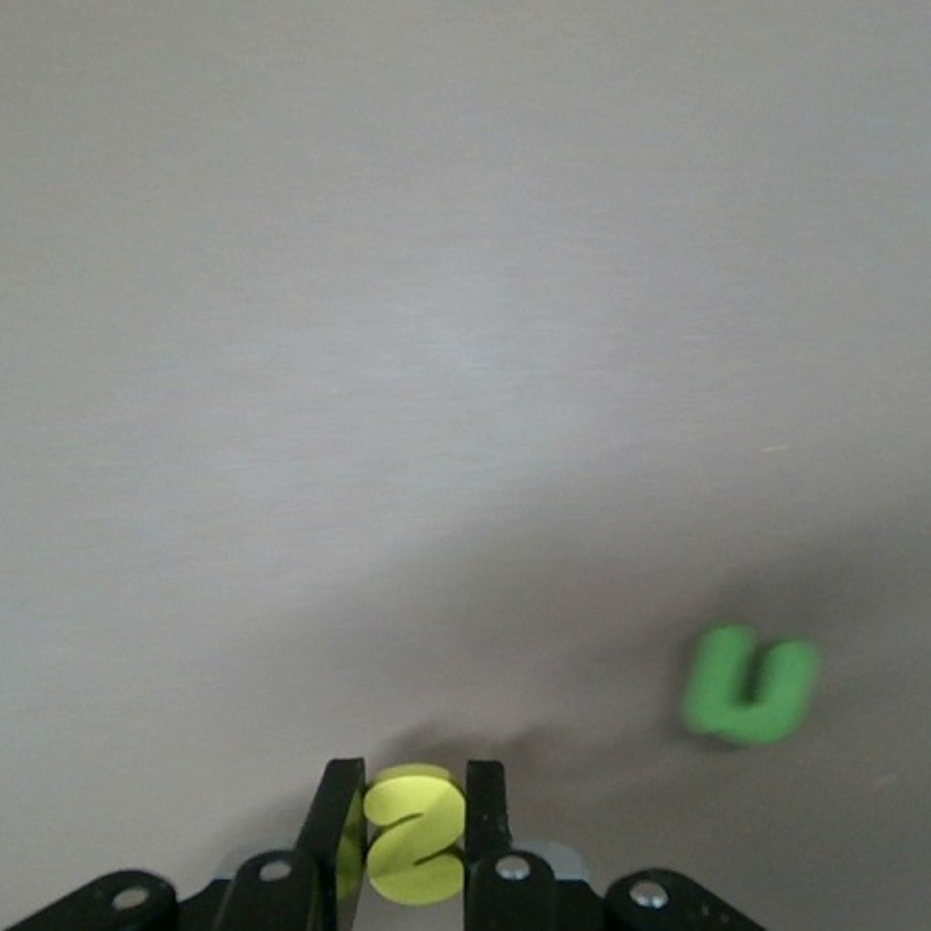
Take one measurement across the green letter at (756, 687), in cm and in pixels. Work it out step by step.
True size ≈ 2.5 cm
Edges: (695, 672), (807, 701)
Size in the image = √((807 - 695)² + (701 - 672)²) = 116 px
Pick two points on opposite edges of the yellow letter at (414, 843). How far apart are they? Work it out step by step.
True size ≈ 2.5 cm
Edges: (414, 764), (414, 905)
Size in the image = 905 - 764 = 141 px
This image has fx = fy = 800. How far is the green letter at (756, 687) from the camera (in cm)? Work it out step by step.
Distance from the camera = focal length × true size / size in the image = 800 × 2.5 / 116 = 17.2 cm
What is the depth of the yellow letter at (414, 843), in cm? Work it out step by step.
Distance from the camera = focal length × true size / size in the image = 800 × 2.5 / 141 = 14.2 cm
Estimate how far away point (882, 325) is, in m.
0.176
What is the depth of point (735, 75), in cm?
17.8
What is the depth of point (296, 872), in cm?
11.7
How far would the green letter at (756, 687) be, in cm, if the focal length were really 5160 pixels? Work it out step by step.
Distance from the camera = focal length × true size / size in the image = 5160 × 2.5 / 116 = 111.2 cm
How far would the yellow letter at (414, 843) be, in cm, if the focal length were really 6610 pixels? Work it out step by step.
Distance from the camera = focal length × true size / size in the image = 6610 × 2.5 / 141 = 117.2 cm
